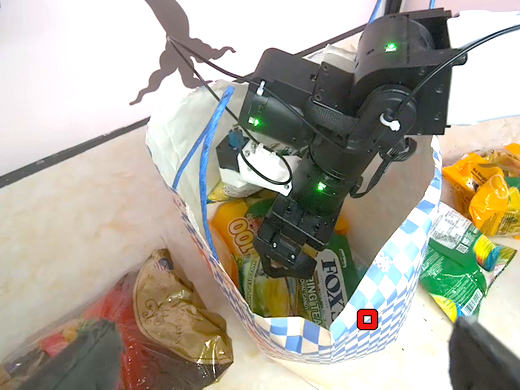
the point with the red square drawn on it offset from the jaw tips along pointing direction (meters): 0.10
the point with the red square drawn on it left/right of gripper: right
